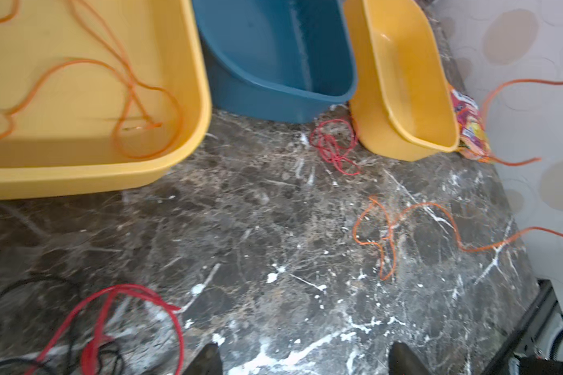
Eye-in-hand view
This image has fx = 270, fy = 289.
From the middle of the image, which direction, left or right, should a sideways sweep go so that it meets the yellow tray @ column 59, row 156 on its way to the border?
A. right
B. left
B.
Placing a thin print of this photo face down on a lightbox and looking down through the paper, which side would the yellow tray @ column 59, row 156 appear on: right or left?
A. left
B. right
B.
